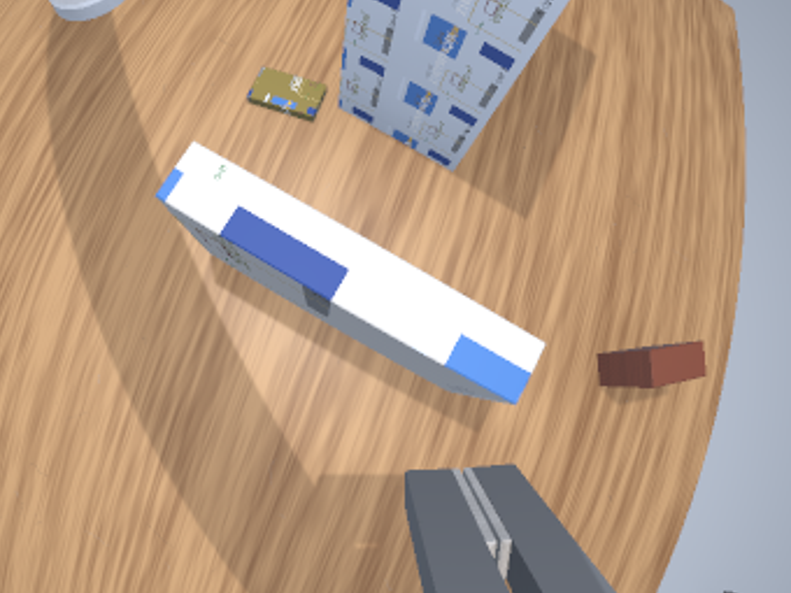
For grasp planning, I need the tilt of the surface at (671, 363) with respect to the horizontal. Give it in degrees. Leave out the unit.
0
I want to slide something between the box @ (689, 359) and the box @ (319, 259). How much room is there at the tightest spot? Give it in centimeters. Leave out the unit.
9.9
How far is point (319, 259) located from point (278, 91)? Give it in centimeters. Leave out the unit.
18.1
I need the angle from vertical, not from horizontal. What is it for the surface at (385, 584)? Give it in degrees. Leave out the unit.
90
